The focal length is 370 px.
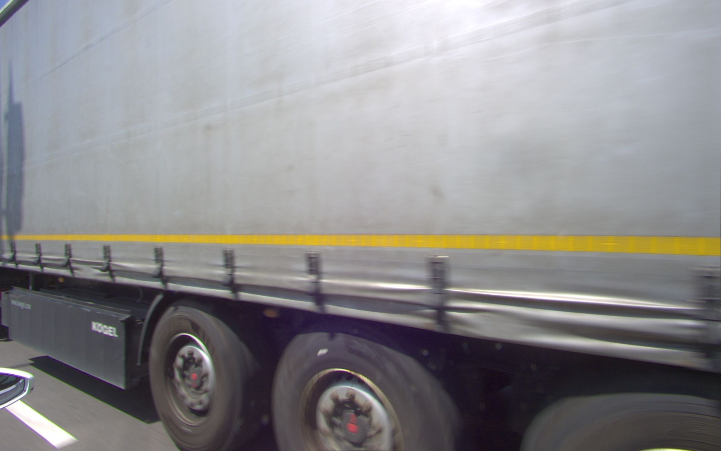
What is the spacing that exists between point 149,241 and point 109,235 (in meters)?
0.70

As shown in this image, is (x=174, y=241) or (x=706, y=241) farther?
(x=174, y=241)

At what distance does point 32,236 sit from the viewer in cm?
393

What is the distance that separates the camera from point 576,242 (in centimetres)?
129

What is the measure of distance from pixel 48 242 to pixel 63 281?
1640mm

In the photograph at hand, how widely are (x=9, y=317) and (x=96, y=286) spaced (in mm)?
2015

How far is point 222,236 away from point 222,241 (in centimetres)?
3

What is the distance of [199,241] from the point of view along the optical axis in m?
2.21

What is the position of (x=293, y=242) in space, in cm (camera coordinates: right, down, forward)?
(-34, 5, 184)

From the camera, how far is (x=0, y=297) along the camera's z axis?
16.6 ft

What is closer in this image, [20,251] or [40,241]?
[40,241]

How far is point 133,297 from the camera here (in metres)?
3.78

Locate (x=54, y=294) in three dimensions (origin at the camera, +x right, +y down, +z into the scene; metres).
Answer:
(-3.43, 0.67, 4.13)

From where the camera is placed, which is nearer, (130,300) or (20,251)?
(130,300)

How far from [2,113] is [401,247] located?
5387 millimetres

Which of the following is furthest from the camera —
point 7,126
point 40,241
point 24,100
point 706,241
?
point 7,126

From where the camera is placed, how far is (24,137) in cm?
399

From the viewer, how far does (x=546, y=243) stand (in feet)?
4.36

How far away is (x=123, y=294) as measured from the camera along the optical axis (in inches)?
157

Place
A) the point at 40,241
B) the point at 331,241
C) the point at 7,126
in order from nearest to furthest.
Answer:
the point at 331,241
the point at 40,241
the point at 7,126

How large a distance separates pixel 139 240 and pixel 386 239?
2.00 metres

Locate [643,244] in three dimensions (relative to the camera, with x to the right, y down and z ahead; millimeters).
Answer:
(918, 37, 1201)

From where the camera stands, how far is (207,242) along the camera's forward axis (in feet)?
7.26
